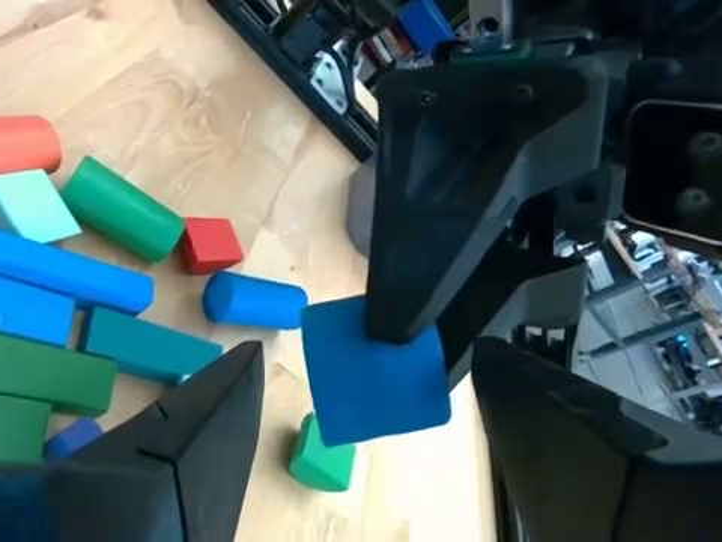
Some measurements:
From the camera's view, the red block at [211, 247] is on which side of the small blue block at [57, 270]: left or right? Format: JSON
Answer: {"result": "right"}
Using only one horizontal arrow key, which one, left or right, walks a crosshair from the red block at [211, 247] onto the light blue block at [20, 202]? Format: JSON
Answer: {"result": "left"}
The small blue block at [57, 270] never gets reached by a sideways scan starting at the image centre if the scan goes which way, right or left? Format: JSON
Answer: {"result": "right"}
